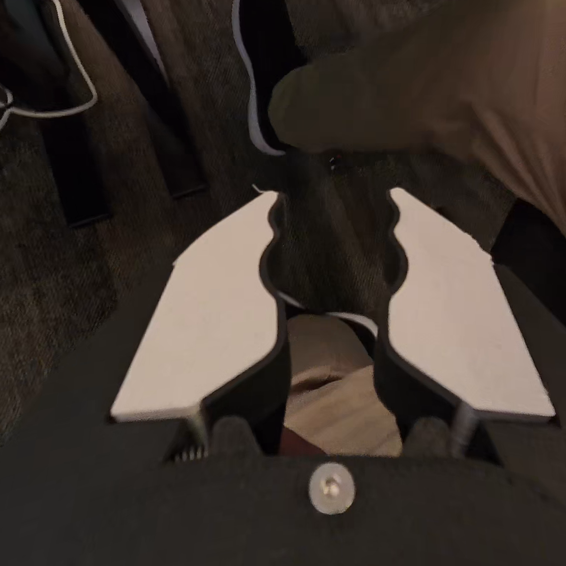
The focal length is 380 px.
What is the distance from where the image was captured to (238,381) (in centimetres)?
7.1

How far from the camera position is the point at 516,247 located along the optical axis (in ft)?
0.940

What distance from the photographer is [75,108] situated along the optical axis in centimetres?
81.0

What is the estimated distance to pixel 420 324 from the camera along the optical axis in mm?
76

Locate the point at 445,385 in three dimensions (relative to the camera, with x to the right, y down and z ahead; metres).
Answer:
(0.029, 0.017, 0.065)

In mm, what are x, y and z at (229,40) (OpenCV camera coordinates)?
(-120, -582, 844)

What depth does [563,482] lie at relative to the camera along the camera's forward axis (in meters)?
0.053

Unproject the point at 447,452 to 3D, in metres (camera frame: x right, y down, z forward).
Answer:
(0.025, 0.024, 0.058)

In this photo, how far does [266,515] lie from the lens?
0.052 m

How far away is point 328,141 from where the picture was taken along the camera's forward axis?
1.519ft

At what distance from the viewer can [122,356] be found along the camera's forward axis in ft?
0.257

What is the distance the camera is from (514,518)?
48 mm
